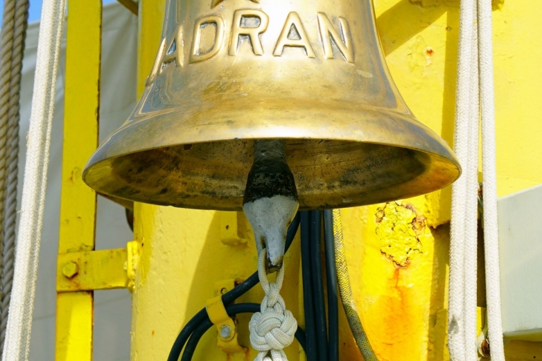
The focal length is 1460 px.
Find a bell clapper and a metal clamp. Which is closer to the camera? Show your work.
Bell clapper: at (271, 200), depth ≈ 108.3 cm
Metal clamp: at (224, 319), depth ≈ 139.2 cm
Compare the depths: 108.3 < 139.2
Closer: bell clapper
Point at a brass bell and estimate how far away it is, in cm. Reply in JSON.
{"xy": [269, 69], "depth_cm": 108.6}
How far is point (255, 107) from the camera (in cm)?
104.3
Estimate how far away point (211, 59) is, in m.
1.108
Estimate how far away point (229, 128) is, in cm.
102.5
